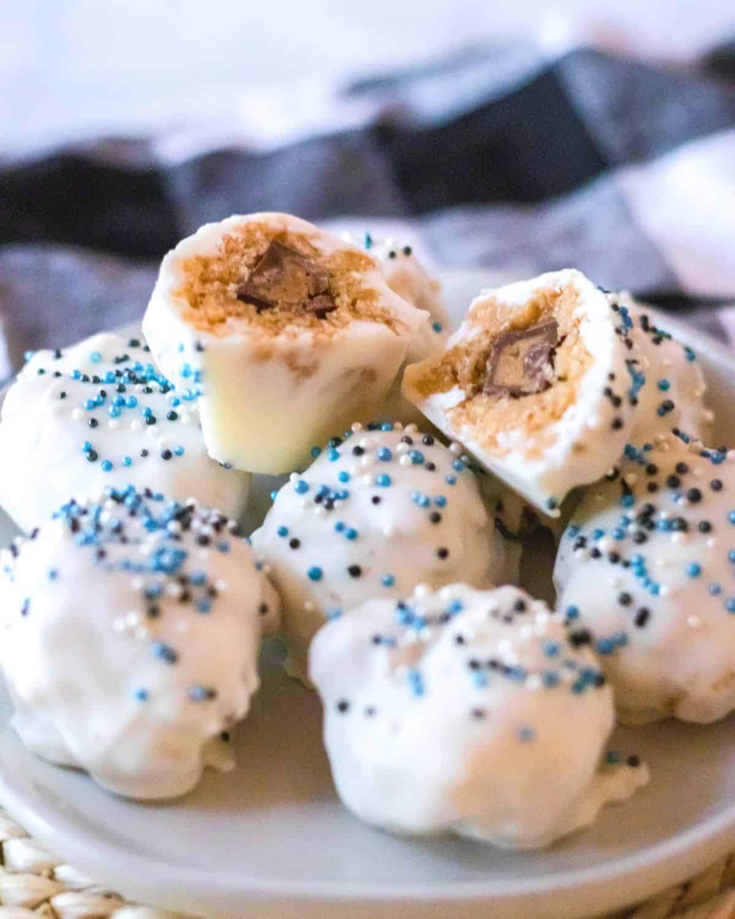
[INFO] width (the dessert ball with sprinkles at (470,717)): 4.1 cm
[INFO] the peanut butter cup piece at (522,360) grip opening: 1.0 cm
[INFO] lens-to-chocolate chunk in filling at (288,282) distance: 23.2 cm
[INFO] the dessert ball with sprinkles at (470,717) vs the peanut butter cup piece at (522,360) closest: the dessert ball with sprinkles
